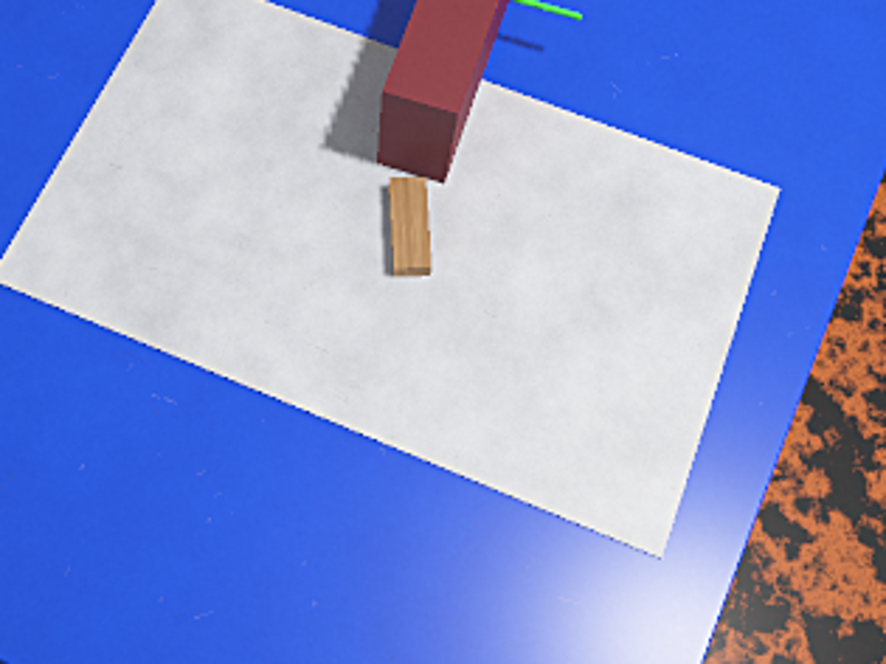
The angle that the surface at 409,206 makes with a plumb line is 90°.
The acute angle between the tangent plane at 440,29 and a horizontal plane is 0°.
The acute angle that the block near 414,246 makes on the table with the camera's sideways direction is 86°.
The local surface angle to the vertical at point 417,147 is 0°.
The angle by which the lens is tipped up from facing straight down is 22°.
